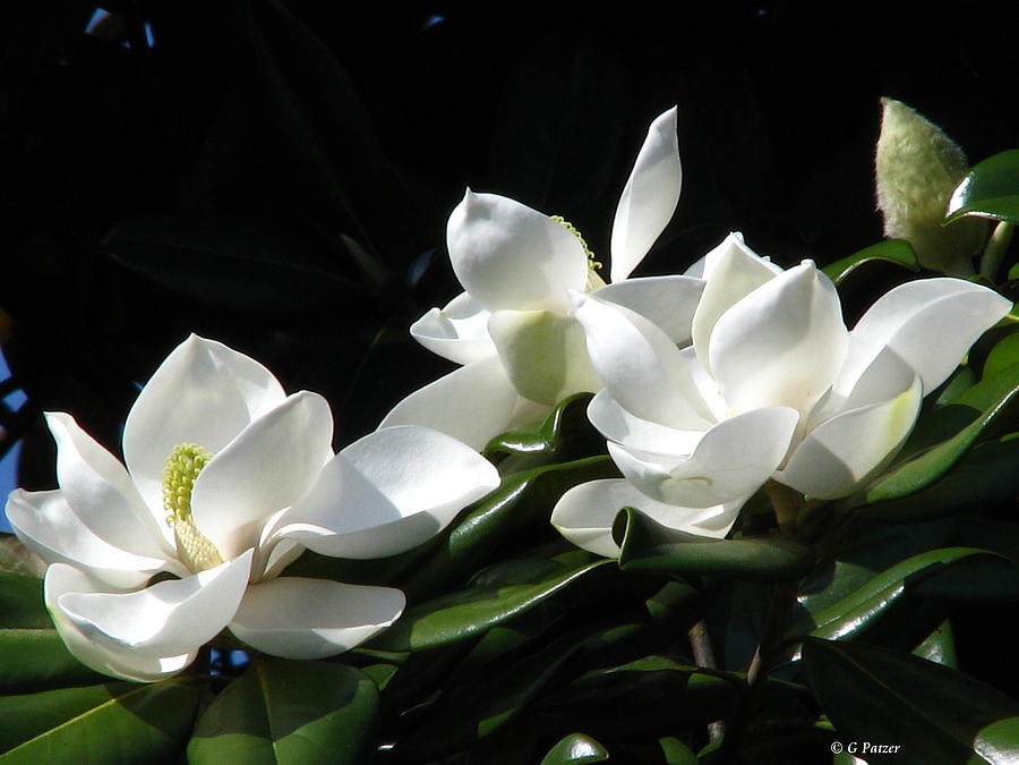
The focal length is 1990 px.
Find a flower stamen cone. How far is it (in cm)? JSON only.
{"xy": [181, 507], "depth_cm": 78.5}
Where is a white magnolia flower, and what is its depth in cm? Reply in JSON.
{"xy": [231, 519], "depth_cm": 75.8}
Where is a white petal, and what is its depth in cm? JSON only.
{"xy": [388, 493], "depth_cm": 76.3}
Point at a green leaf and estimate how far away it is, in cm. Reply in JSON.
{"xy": [471, 611], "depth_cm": 74.1}
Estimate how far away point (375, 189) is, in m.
1.115
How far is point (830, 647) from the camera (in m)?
0.776
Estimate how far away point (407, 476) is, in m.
0.765
